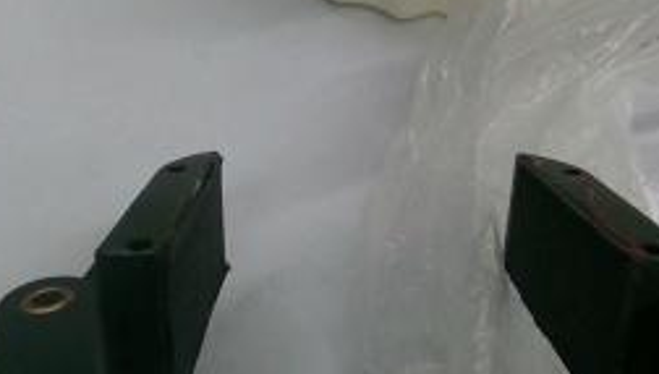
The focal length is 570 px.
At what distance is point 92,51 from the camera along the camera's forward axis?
0.15 metres

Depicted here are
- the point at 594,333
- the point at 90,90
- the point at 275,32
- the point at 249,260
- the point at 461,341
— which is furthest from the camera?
the point at 275,32

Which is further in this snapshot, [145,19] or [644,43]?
[644,43]

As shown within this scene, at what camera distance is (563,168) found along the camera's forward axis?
0.308ft

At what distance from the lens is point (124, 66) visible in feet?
0.48

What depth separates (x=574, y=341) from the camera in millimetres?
81

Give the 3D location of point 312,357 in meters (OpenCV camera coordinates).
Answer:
(-0.003, 0.033, 0.110)

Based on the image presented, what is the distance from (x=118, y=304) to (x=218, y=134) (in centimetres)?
7.6

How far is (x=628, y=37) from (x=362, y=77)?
9.1 cm

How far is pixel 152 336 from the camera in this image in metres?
0.07

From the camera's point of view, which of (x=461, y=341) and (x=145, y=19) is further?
(x=145, y=19)

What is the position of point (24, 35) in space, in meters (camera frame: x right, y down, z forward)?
(-0.082, -0.041, 0.148)

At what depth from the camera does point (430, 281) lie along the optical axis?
0.11 meters

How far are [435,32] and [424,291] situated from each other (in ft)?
0.30

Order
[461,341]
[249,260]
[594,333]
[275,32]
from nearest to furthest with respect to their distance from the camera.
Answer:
[594,333] < [461,341] < [249,260] < [275,32]

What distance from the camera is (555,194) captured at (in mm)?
85

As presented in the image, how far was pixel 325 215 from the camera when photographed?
0.422 feet

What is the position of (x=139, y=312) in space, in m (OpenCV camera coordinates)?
(-0.022, 0.015, 0.067)

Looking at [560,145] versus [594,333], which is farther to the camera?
[560,145]

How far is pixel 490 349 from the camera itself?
96 mm

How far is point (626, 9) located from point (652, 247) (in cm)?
14.8

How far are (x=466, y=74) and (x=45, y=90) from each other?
110 millimetres

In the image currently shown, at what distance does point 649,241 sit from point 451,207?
46 mm
